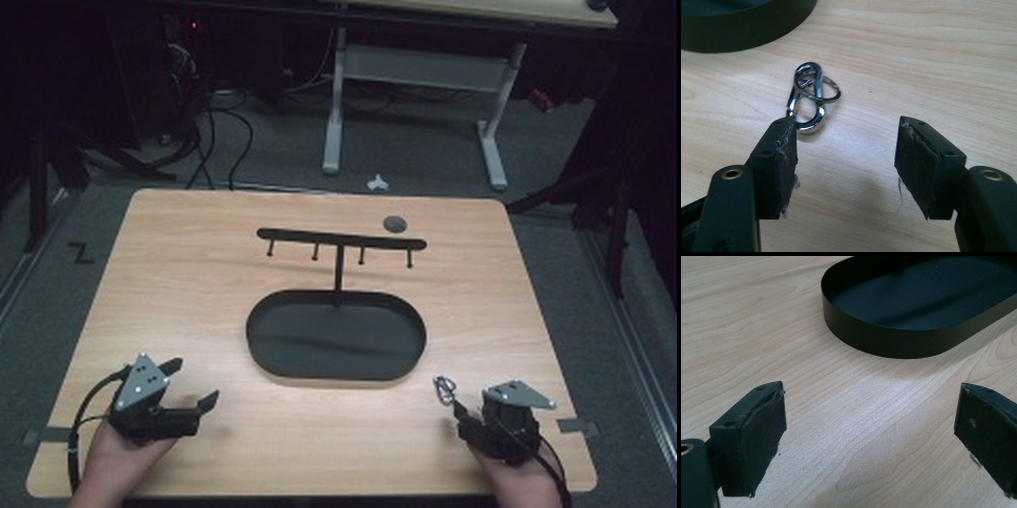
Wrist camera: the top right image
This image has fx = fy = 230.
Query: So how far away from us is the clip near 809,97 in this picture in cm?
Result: 13.5 centimetres
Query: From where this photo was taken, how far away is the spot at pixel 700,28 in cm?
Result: 13.2 centimetres
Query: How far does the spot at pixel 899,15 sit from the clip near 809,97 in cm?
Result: 11.0 centimetres
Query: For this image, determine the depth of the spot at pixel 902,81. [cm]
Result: 15.8 centimetres
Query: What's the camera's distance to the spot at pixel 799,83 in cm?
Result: 13.9 centimetres
